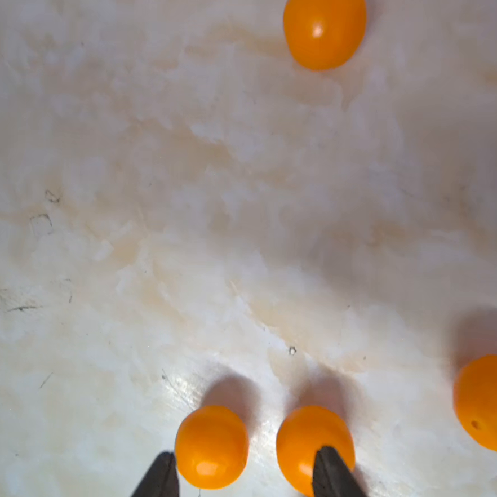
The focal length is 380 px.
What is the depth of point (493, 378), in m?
0.14
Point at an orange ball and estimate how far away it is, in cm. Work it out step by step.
Position in the image: (213, 437)
Edge pixels: (174, 447), (248, 447)
Size in pixels = 248 − 174 = 74 px
Actual size ≈ 3.1 cm
Depth = focal length × actual size ÷ size in pixels = 380 × 3.1 ÷ 74 = 15.9 cm
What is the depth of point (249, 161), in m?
0.18
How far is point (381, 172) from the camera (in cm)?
16.4
